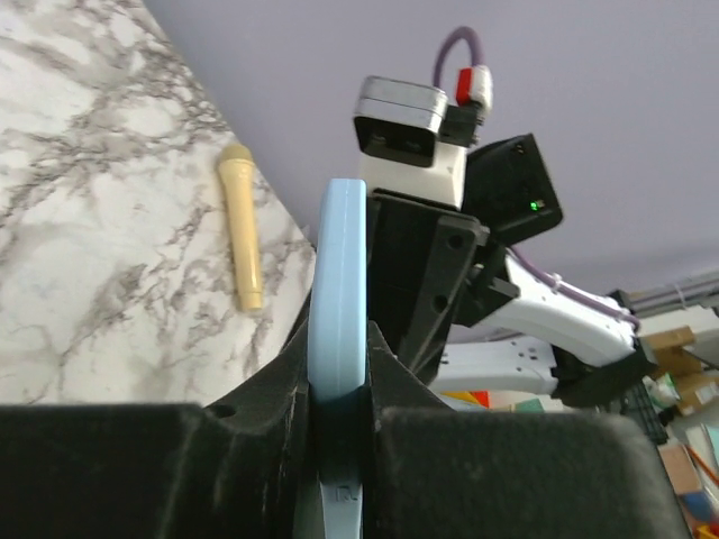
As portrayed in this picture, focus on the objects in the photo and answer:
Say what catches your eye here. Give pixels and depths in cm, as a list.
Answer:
- cream peg (243,241): 57.9 cm
- blue case (340,292): 10.3 cm

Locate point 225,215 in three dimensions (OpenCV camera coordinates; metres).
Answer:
(-0.187, -0.082, 0.600)

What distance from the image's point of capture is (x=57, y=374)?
357 millimetres

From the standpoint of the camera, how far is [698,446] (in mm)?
2153

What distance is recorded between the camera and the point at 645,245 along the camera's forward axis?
2.328 ft

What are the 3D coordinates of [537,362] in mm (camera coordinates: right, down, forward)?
(203, 101, 508)

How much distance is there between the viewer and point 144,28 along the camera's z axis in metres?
0.581

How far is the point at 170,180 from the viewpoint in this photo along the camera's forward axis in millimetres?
534

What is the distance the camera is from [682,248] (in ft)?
2.296

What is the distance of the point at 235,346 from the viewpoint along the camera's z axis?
539 mm

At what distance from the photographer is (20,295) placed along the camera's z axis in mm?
352

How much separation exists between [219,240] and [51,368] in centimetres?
26.0

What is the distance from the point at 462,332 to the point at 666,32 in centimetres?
56.9

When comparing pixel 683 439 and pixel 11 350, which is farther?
pixel 683 439

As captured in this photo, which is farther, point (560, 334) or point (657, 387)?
point (657, 387)

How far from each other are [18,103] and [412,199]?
0.398 m

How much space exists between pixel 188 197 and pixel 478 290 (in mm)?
389

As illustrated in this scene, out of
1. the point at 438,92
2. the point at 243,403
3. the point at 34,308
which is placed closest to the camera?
the point at 243,403
